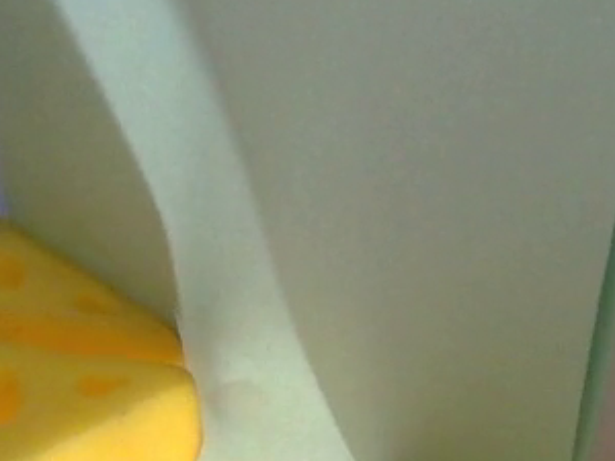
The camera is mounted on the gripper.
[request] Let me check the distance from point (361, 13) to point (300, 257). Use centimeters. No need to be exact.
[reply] 3cm
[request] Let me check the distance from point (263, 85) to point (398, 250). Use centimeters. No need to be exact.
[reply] 2cm
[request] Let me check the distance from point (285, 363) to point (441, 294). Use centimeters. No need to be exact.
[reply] 3cm
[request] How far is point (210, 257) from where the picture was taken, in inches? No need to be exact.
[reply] 4in
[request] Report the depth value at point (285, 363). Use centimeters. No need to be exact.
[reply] 9cm
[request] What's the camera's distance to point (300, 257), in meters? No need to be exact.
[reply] 0.09m
